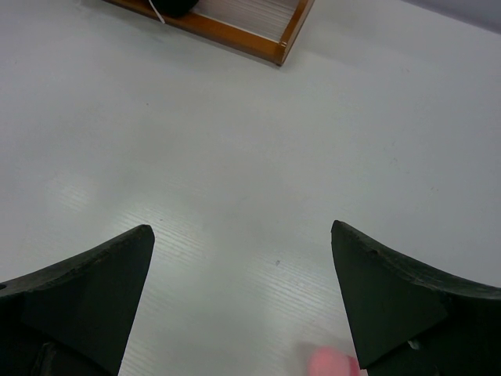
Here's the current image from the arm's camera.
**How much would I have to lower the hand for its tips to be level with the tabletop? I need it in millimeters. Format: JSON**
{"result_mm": 197}

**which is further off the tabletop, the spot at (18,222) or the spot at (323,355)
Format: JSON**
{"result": "spot at (323,355)"}

